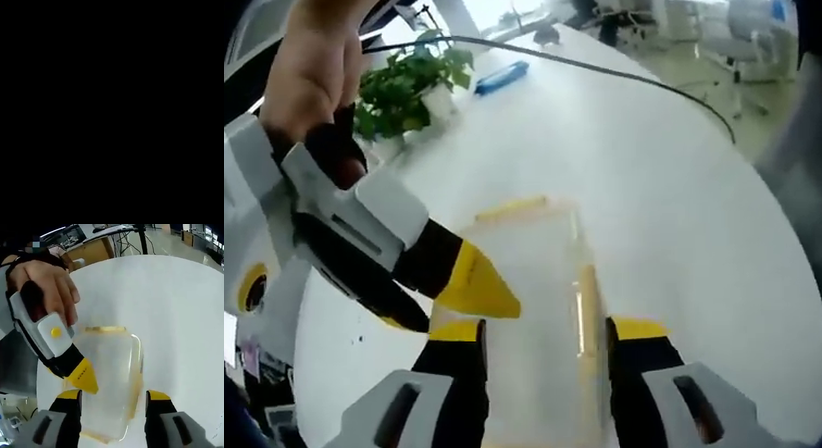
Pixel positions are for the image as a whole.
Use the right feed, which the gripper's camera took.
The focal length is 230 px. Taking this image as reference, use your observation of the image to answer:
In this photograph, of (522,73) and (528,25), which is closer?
(522,73)

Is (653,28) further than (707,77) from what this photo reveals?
Yes

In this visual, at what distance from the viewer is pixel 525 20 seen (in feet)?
7.096

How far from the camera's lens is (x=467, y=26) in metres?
2.389

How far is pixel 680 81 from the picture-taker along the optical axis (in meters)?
1.433

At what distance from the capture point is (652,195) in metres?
0.207

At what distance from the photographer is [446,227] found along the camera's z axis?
31.9cm

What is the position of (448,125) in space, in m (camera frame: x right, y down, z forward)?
(-0.210, -0.266, 0.571)

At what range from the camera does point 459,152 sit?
44.2cm

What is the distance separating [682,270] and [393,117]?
0.656 meters

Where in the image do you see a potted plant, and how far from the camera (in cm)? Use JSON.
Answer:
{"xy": [401, 96], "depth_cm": 44.8}

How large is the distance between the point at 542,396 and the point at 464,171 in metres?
0.348

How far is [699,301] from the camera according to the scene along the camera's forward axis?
0.136m

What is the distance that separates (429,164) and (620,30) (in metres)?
3.096

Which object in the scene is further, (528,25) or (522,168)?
(528,25)

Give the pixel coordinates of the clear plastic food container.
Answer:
[538, 326]

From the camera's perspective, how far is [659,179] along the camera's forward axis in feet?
0.699

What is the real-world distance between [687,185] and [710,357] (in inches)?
6.74

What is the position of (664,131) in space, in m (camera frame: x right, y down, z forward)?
(0.186, -0.122, 0.245)

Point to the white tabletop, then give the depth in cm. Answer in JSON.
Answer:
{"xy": [669, 199], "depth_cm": 19.6}
